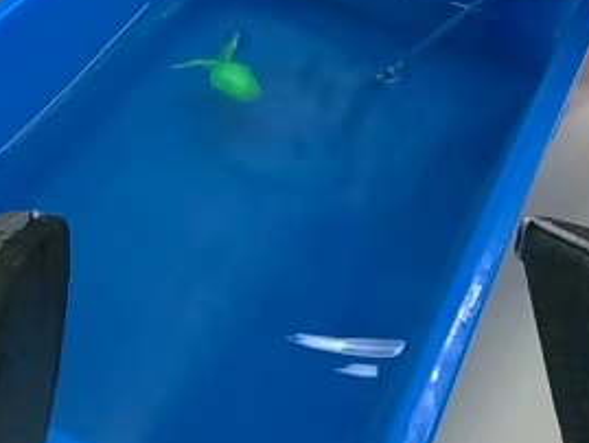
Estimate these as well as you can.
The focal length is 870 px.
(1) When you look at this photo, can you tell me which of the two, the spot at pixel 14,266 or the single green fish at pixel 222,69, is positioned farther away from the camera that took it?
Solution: Farther: the single green fish at pixel 222,69
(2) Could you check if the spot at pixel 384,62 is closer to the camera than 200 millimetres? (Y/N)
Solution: N
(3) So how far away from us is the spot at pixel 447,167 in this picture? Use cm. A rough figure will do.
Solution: Its depth is about 34 centimetres.
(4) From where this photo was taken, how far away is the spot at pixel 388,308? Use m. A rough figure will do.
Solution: Estimated at 0.29 metres.
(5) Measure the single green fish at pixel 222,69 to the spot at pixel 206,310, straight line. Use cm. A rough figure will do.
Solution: roughly 12 centimetres
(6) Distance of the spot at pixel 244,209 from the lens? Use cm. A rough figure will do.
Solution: Around 32 centimetres.
